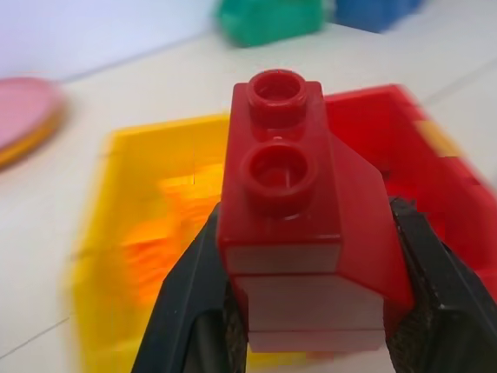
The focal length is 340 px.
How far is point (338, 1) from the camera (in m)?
0.567
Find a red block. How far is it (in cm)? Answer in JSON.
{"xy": [292, 183], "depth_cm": 6.3}
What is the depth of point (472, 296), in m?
0.059
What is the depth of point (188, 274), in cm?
6.7
